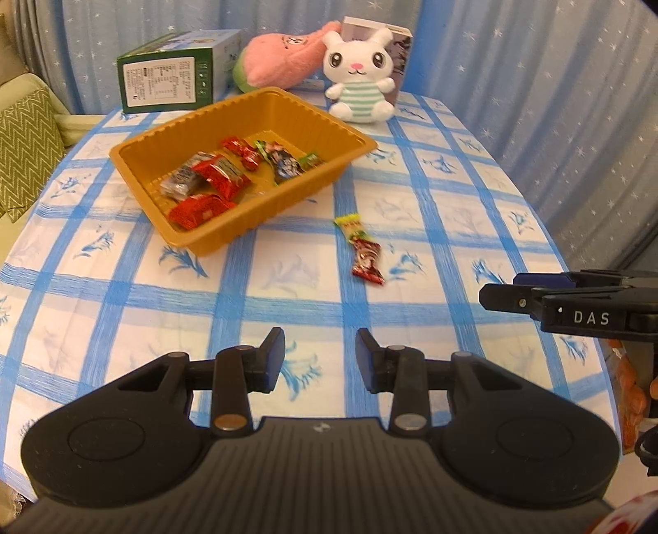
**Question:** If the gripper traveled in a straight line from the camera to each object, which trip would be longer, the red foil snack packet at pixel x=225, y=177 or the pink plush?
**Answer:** the pink plush

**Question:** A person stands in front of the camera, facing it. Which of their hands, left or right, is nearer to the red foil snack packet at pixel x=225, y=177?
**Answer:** right

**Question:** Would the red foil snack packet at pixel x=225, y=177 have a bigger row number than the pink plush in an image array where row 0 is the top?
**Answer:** yes

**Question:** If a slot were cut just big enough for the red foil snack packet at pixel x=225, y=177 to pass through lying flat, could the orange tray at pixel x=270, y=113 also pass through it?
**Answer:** no

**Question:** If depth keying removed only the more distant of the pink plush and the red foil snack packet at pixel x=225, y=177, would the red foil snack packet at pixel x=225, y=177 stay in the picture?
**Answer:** yes

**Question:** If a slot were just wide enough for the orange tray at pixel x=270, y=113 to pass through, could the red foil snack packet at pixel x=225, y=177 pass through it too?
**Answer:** yes

